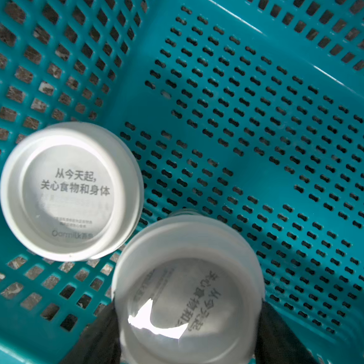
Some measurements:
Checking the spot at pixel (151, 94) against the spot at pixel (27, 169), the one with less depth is the spot at pixel (27, 169).
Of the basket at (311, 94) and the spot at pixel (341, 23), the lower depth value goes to the spot at pixel (341, 23).
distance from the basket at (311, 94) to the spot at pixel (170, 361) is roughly 8 in
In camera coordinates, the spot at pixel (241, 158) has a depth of 7 in.
